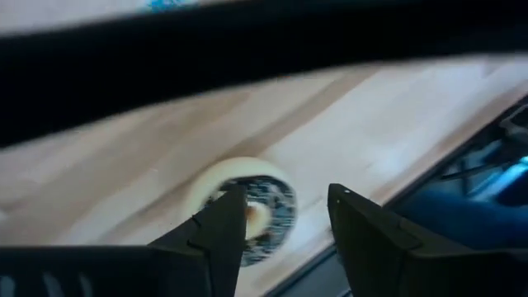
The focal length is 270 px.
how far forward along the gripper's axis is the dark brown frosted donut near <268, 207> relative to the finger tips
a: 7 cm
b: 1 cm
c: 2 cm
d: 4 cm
a
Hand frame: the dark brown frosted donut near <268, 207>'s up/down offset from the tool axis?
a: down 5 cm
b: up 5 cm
a
